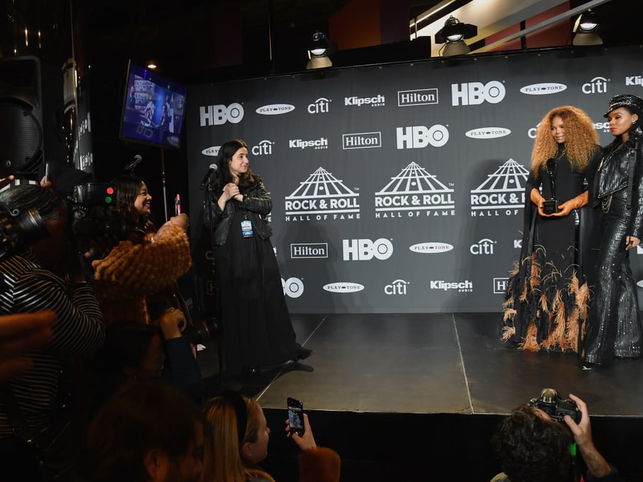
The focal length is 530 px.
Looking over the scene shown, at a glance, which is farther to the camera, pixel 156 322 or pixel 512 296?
pixel 512 296

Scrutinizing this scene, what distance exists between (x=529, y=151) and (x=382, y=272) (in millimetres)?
1900

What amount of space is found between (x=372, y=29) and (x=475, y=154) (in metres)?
2.14

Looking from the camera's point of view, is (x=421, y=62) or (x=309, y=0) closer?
(x=421, y=62)

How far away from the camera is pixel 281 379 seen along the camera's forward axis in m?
3.55

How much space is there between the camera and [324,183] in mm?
5676

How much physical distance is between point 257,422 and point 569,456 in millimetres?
942

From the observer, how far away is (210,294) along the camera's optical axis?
563 centimetres

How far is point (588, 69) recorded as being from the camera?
5078mm

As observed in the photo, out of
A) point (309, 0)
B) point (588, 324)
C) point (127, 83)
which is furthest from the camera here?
point (309, 0)

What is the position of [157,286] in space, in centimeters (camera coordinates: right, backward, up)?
(-67, -214, -19)

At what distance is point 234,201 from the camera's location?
3.66m

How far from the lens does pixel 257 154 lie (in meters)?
5.84

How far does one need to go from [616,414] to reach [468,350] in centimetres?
142

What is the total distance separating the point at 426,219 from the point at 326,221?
1052 mm

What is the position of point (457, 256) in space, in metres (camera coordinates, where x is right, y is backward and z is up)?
(1.40, -5.39, -0.16)

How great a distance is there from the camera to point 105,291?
6.73ft

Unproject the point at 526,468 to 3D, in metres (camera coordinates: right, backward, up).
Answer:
(0.59, -1.52, -0.66)

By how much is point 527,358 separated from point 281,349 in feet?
5.75

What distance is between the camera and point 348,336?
15.3 feet

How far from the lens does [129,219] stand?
8.32 feet

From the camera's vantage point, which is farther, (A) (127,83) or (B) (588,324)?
(A) (127,83)

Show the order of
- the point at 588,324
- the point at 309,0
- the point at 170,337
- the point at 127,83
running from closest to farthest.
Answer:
the point at 170,337 < the point at 588,324 < the point at 127,83 < the point at 309,0
